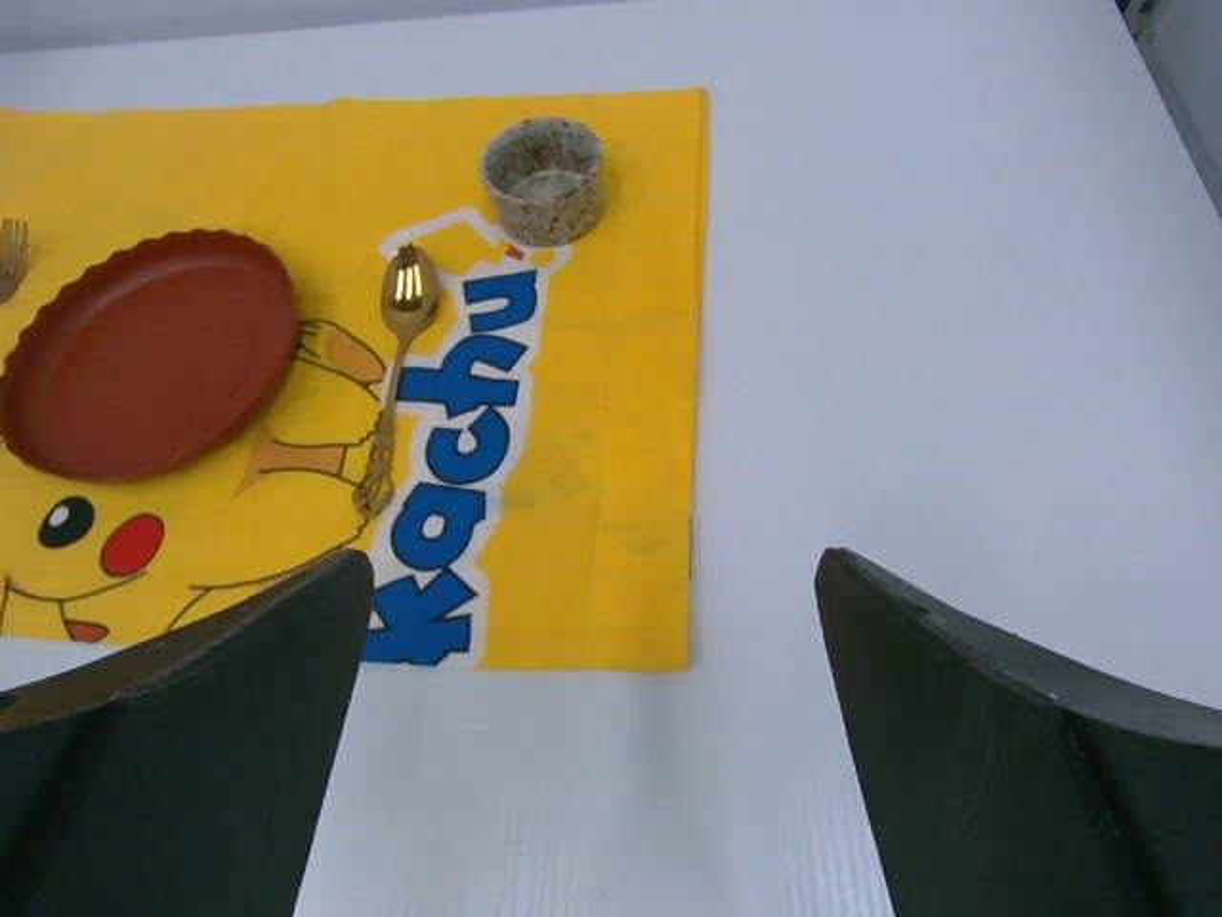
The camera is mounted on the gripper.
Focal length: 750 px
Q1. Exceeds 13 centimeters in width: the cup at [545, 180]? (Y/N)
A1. N.

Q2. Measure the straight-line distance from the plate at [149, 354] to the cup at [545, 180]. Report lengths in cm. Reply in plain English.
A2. The plate at [149, 354] and the cup at [545, 180] are 25.6 centimeters apart.

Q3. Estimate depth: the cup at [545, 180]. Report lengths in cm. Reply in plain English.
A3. The cup at [545, 180] lies at roughly 46.1 centimeters from the camera.

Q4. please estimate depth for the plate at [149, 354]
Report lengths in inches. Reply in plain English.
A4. Measured from the camera, the plate at [149, 354] is 17.0 inches away.

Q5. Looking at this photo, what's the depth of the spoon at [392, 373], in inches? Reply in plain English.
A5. The spoon at [392, 373] is at a depth of 16.1 inches.

